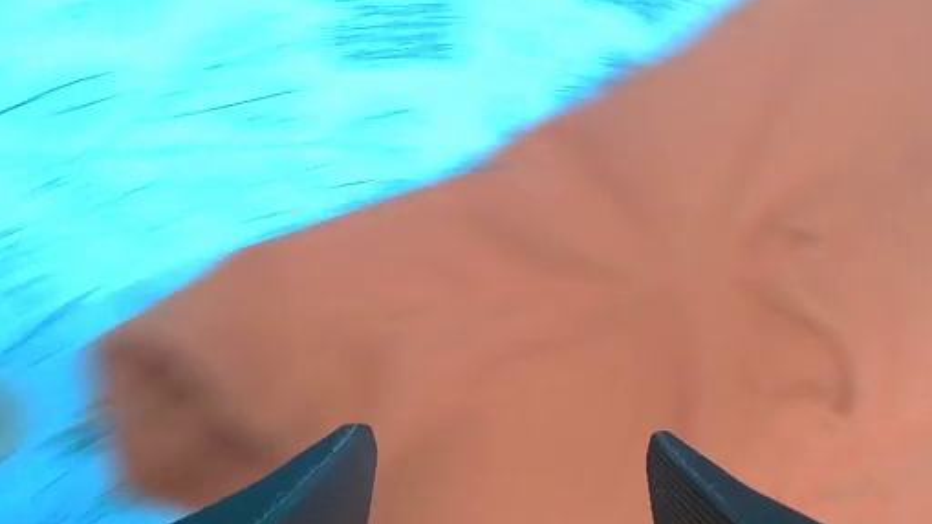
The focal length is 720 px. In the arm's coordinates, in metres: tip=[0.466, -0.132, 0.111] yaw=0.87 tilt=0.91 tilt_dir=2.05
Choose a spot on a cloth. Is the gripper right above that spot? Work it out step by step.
Cloth: at (812, 250)
Going straight down, the gripper lands at: (383, 397)
Error right in the picture ≈ 0.188 m
Error up in the picture ≈ 0.054 m
Picture right, in the arm's axes = (cos(yaw), sin(yaw)) = (cos(0.87), sin(0.87)) = (0.645, 0.764)
Picture up, in the arm's axes = (-sin(yaw), cos(yaw)) = (-0.764, 0.645)
Move = error right × picture right + error up × picture up = 0.188 × (0.645, 0.764) + 0.054 × (-0.764, 0.645) = (0.080, 0.178) m
Goal = tip + move = (0.466, -0.132) + (0.080, 0.178) = (0.546, 0.046) m
Distance to move = √(0.080² + 0.178²) = 0.195 m
Lined up (within 0.02 m)? 0.195 ≥ 0.02, so no
